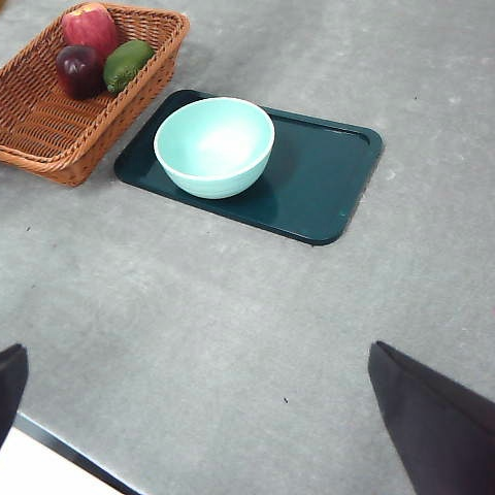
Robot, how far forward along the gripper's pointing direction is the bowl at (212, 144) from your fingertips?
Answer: 16.0 inches in the pointing direction.
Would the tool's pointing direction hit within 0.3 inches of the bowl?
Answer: no
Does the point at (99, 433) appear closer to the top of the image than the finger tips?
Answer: No.
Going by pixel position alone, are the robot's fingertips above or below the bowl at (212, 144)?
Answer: The robot's fingertips appear below the bowl at (212, 144) in the photo.
